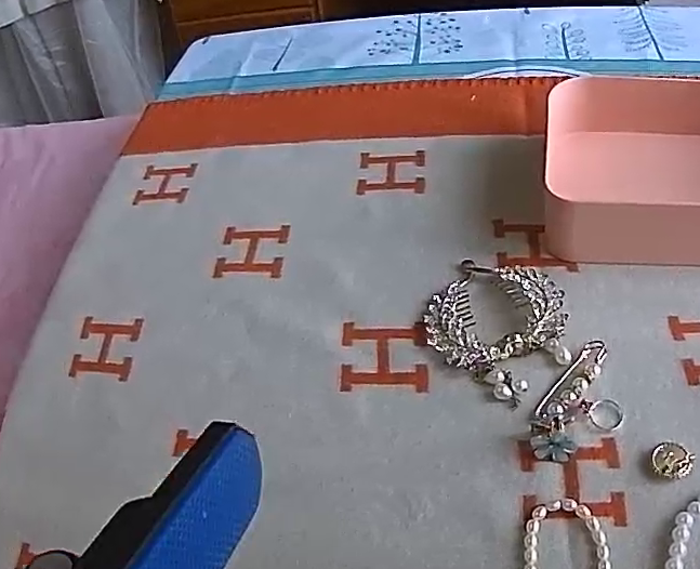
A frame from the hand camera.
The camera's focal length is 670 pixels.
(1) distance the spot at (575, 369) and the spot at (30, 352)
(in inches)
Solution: 13 inches
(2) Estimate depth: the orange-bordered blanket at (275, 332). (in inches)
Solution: 14 inches
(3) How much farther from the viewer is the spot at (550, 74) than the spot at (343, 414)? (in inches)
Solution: 7 inches
